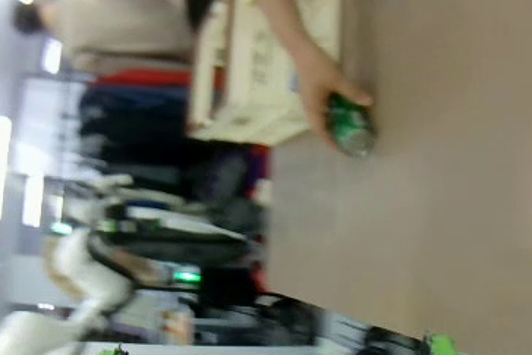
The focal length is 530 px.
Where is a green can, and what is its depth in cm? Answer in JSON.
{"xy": [349, 121], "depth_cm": 73.8}
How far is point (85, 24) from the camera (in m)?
2.435
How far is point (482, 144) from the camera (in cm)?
51.4
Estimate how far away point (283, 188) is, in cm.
115.1
